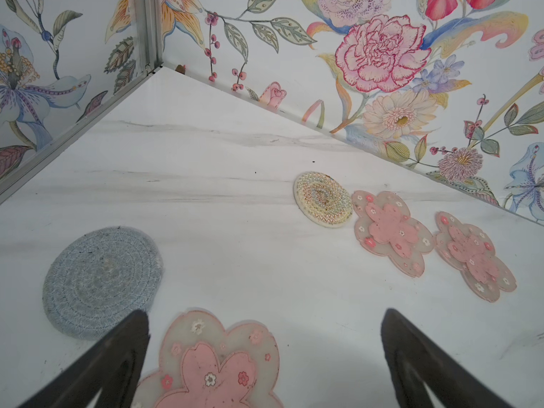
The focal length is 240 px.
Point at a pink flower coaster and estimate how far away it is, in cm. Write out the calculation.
Location: (391, 234)
Edge pixels: (353, 205), (430, 252)
Size in the image = √((430 - 353)² + (252 - 205)²) = 90 px
Actual size ≈ 14.4 cm
Distance = focal length × actual size / size in the image = 240 × 14.4 / 90 = 38.4 cm
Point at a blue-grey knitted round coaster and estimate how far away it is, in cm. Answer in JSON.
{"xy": [102, 278], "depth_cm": 25.3}
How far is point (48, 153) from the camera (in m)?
0.377
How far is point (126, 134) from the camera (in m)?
0.373
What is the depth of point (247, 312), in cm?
27.4
